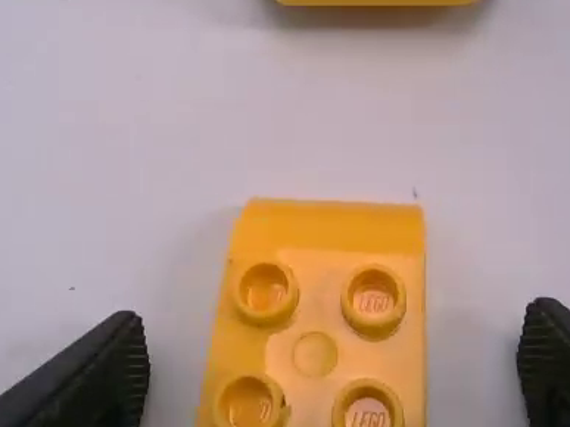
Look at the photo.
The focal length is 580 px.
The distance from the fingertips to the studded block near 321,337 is 1.2 cm.
